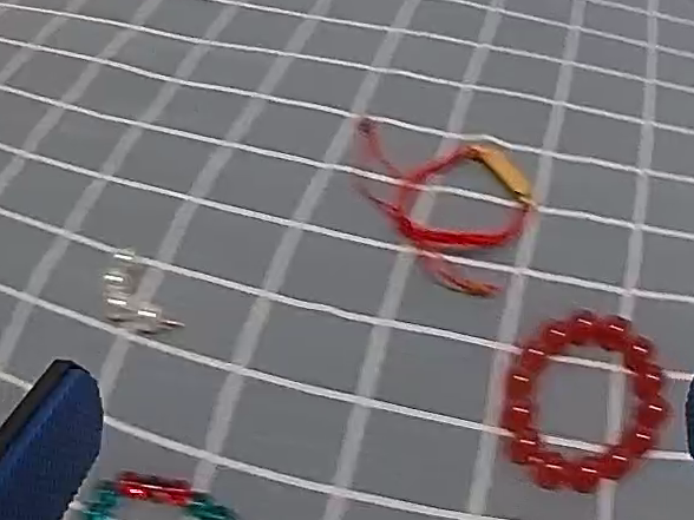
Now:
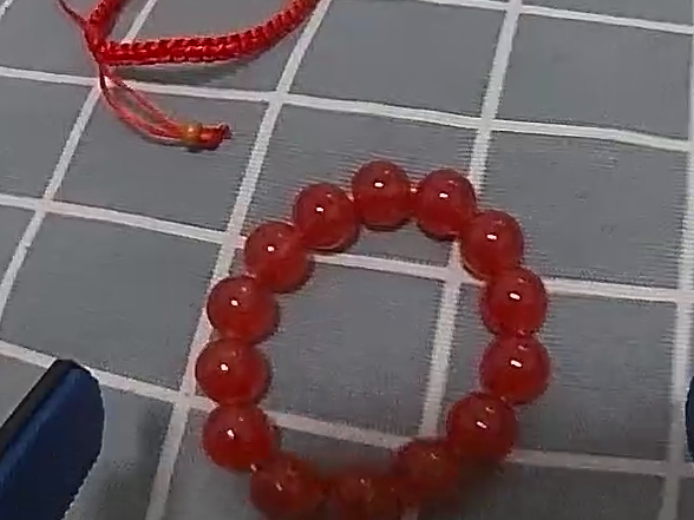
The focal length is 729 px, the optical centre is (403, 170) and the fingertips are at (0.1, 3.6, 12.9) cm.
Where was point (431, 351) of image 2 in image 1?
[608, 405]
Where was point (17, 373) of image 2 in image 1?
[390, 419]
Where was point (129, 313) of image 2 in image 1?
[458, 386]
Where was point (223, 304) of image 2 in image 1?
[512, 380]
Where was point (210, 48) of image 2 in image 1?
[480, 239]
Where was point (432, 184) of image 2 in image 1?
[609, 322]
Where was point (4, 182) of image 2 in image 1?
[351, 305]
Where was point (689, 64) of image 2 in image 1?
out of view
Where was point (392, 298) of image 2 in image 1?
[589, 379]
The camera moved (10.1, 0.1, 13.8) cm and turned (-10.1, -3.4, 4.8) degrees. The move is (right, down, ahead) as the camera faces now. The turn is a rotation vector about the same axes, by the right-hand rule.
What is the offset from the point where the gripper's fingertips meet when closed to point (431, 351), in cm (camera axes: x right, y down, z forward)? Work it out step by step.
In image 1: (608, 405)
Lens distortion: too large to triangulate
Estimated depth ≈ 14.3 cm
Right of the camera = (x − centre x) × depth / focal length = (431 − 403) × 14.3 / 729 = 0.5 cm
Down from the camera = (y − centre y) × depth / focal length = (351 − 170) × 14.3 / 729 = 3.6 cm
Offset = (right, down, depth) − fingertips = (0.5, 3.6, 14.3) − (0.1, 3.6, 12.9) = (0.4, 0.0, 1.4) cm
Between the fingers? maybe
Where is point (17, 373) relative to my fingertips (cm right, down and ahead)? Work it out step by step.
In image 1: (390, 419)
Lens distortion: too large to triangulate
Estimated depth ≈ 14.1 cm
Right of the camera ≈ -8.6 cm
Down from the camera ≈ 4.5 cm
Offset = (right, down, depth) − fingertips = (-8.6, 4.5, 14.1) − (0.1, 3.6, 12.9) = (-8.7, 0.9, 1.2) cm
Between the fingers? no
